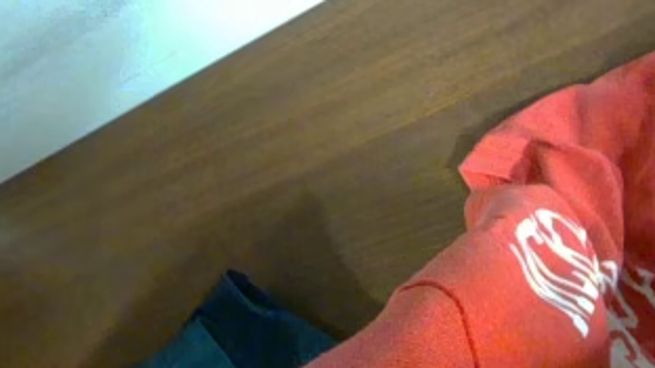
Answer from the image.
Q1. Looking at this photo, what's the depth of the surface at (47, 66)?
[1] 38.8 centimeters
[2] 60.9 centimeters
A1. [2]

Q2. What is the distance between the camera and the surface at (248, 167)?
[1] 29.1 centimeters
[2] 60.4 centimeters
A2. [2]

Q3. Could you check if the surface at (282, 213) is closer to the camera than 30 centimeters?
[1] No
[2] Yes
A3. [1]

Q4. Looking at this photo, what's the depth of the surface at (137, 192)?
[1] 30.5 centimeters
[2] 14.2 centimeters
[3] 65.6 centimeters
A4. [3]

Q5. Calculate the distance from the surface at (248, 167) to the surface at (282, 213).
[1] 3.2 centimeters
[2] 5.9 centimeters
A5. [2]

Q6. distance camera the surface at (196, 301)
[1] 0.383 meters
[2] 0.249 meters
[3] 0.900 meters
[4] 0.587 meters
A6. [4]

